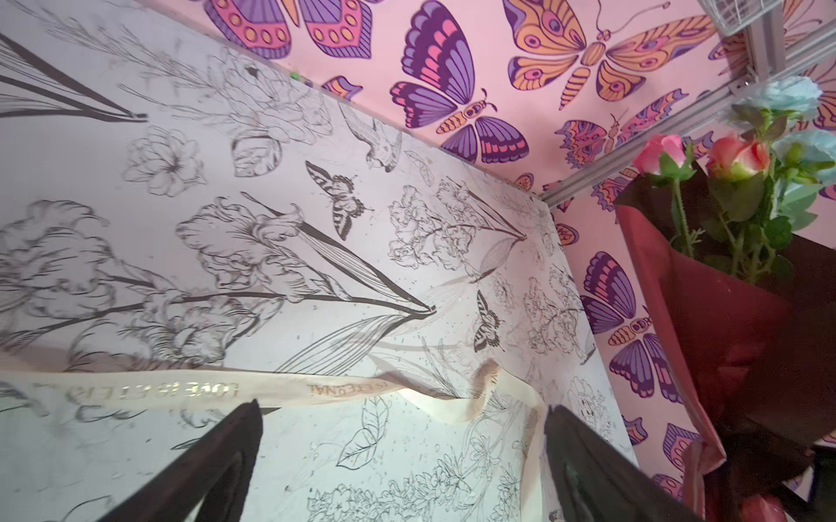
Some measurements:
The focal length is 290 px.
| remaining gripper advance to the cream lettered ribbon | 7.8 centimetres |
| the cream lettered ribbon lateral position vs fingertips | left 15.6 centimetres |
